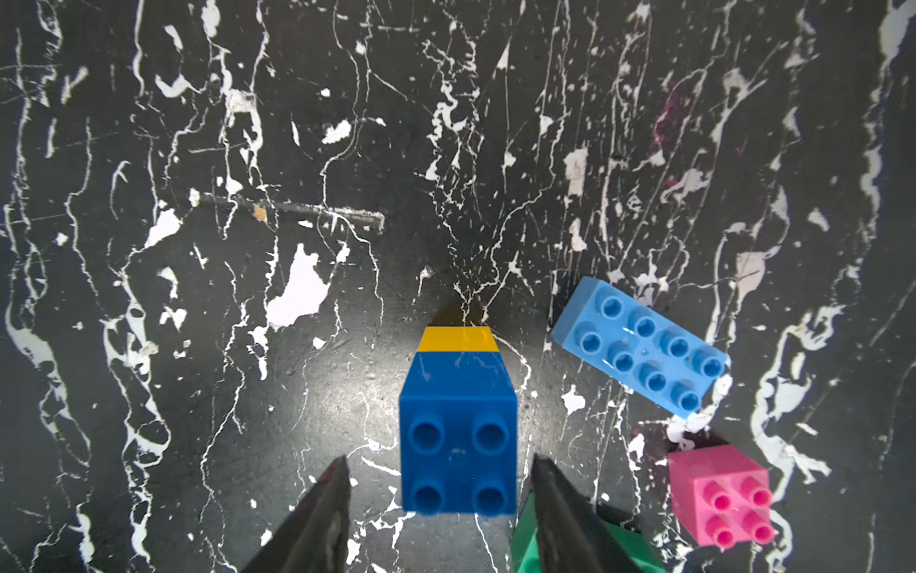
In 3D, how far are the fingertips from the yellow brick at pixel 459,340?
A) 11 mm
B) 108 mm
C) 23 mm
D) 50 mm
D

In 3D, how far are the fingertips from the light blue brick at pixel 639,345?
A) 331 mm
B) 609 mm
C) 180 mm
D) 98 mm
D

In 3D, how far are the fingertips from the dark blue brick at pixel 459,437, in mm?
20 mm.

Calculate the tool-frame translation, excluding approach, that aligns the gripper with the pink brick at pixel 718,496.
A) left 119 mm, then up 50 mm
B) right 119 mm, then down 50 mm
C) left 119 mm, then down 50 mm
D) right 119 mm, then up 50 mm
B

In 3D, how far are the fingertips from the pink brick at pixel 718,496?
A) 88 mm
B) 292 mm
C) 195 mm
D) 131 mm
D

